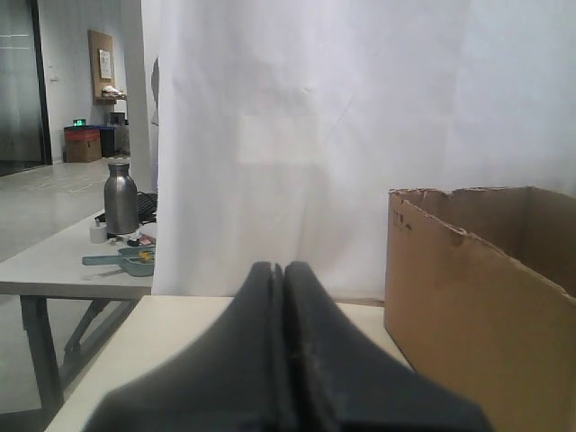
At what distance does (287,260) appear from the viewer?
2.106 ft

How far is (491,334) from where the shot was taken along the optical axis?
0.377m

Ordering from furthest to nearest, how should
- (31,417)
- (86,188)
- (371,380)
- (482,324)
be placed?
1. (86,188)
2. (31,417)
3. (482,324)
4. (371,380)

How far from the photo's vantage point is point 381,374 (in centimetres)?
6.7

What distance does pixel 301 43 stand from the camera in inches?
23.68

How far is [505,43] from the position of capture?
595 millimetres

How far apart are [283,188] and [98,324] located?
152.7cm

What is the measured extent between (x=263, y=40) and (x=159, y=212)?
295 mm

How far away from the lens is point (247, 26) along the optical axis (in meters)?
0.595

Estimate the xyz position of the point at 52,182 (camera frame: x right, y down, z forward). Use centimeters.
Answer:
(-245.2, -14.5, 469.1)

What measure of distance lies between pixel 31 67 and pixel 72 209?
201.5 cm

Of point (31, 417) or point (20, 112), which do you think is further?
point (20, 112)

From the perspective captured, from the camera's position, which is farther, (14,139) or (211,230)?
(14,139)

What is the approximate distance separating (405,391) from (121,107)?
607.5cm

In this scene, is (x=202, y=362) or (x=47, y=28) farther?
(x=47, y=28)

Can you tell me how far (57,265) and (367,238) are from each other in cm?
69.5

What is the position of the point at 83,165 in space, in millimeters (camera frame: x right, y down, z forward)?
(-2485, -378, 5461)

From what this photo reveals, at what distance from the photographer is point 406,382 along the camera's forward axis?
0.215 ft

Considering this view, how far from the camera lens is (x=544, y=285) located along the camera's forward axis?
1.018 feet

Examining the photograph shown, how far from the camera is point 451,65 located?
605 millimetres

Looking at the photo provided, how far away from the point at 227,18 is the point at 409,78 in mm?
259

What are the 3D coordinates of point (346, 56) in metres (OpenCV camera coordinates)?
(0.082, -0.191, 0.608)

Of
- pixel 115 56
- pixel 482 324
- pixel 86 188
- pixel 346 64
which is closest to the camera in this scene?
pixel 482 324
